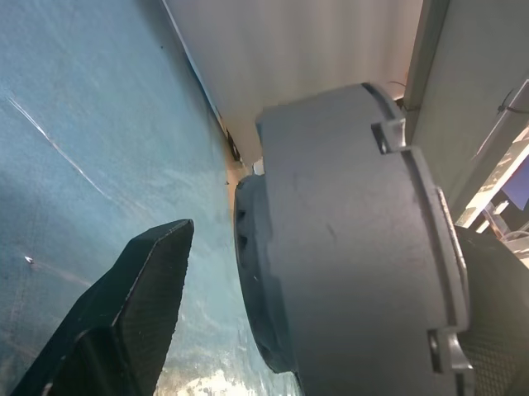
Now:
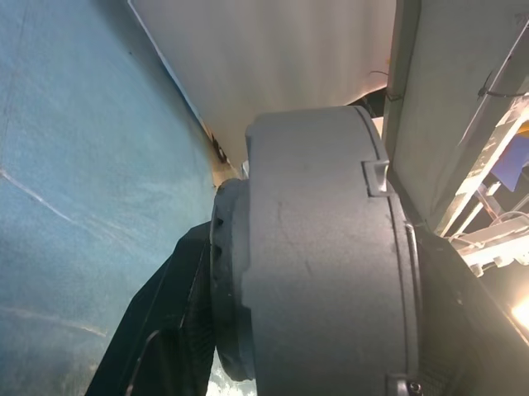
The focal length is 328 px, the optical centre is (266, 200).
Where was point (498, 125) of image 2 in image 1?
[514, 141]
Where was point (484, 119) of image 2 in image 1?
[501, 134]
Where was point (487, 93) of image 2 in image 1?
[507, 109]
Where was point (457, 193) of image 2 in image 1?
[467, 206]
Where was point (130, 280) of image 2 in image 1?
hidden
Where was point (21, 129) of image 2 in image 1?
[68, 104]
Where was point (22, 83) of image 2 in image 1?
[70, 61]
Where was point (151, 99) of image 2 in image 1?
[176, 91]
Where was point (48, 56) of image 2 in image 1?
[92, 39]
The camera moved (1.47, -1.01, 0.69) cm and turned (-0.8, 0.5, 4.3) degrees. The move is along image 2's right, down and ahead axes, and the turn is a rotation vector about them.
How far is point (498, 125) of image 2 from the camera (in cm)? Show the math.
Same point in image 1: (514, 141)
Lens distortion: small
Corrected for the turn = (514, 141) rotated by (0.8, -0.5, -4.3) degrees = (505, 118)
Parallax in x = 505 - 498 = 7 px, too small to triangulate
Depth by eye ≈ 37.8 cm
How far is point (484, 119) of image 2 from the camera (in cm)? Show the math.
Same point in image 1: (501, 134)
Lens distortion: small
Corrected for the turn = (501, 134) rotated by (0.8, -0.5, -4.3) degrees = (492, 112)
Parallax in x = 492 - 484 = 8 px, too small to triangulate
Depth by eye ≈ 39.2 cm
